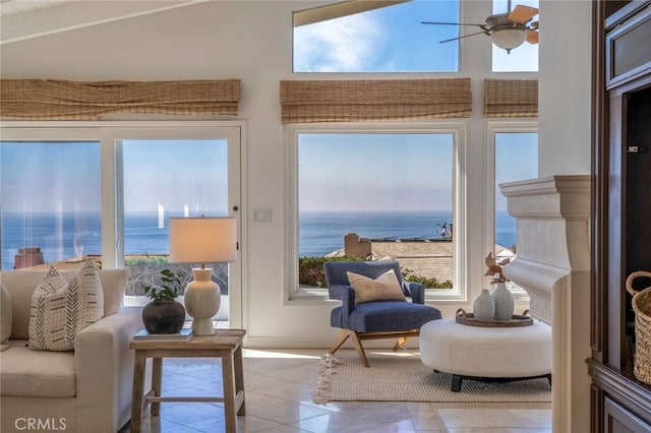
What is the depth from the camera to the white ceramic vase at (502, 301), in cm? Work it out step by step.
Opposite edges: (500, 281), (505, 321)
Real size across the line of sight ≈ 29.1 cm
Size in the image = √((505 − 500)² + (321 − 281)²) = 40 px
Focal length ≈ 640 px
Depth = focal length × real size ÷ size in the image = 640 × 29.1 ÷ 40 = 465.6 cm
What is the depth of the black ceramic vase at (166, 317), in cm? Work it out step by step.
Opposite edges: (141, 316), (185, 316)
Real size across the line of sight ≈ 24.2 cm
Size in the image = 185 − 141 = 44 px
Depth = focal length × real size ÷ size in the image = 640 × 24.2 ÷ 44 = 352.0 cm
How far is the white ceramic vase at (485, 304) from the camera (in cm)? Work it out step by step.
Opposite edges: (484, 288), (484, 320)
Real size across the line of sight ≈ 23.2 cm
Size in the image = 320 − 288 = 32 px
Depth = focal length × real size ÷ size in the image = 640 × 23.2 ÷ 32 = 464.0 cm
